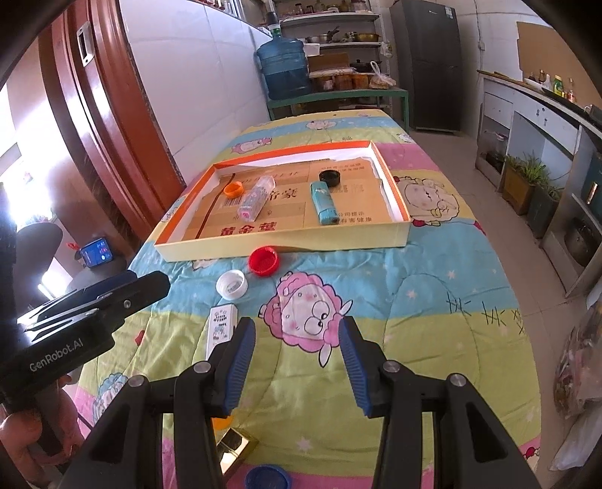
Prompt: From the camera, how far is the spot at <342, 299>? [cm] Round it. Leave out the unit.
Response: 20

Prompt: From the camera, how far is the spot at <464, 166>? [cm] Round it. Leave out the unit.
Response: 126

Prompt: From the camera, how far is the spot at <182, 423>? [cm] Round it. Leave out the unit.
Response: 5

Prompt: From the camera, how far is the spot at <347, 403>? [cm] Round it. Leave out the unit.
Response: 14

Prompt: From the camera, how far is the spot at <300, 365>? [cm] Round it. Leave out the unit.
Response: 16

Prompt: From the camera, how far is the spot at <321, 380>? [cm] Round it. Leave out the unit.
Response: 15

